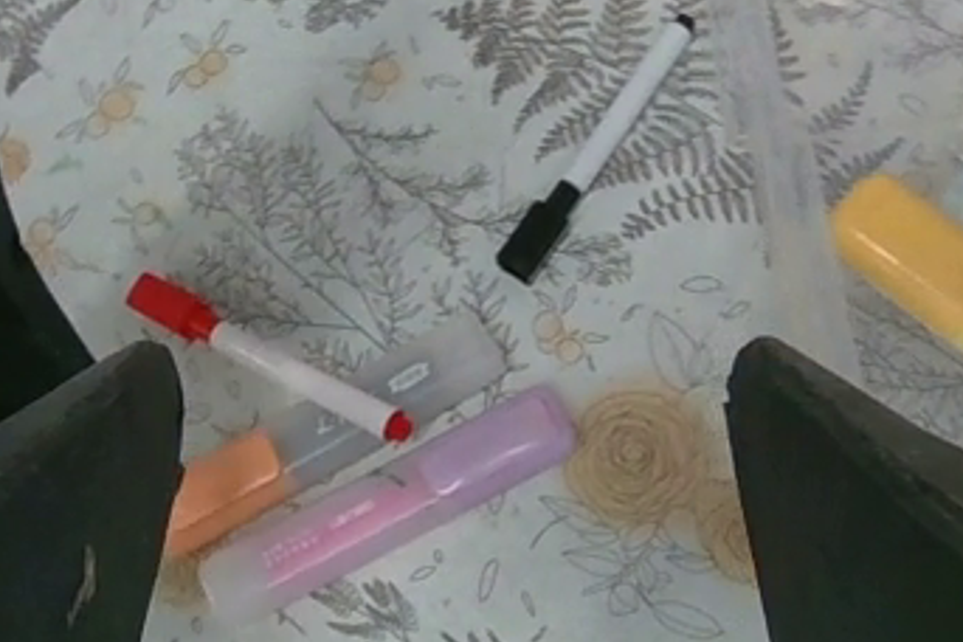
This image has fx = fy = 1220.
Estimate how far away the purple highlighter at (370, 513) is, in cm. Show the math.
Actual size ≈ 11.9 cm
Opposite edges: (206, 596), (568, 415)
Size in the image = √((568 - 206)² + (596 - 415)²) = 405 px
Depth = focal length · actual size / size in the image = 1220 · 11.9 / 405 = 35.8 cm
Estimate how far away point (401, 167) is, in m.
0.41
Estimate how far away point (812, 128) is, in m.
0.40
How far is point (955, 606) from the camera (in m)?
0.08
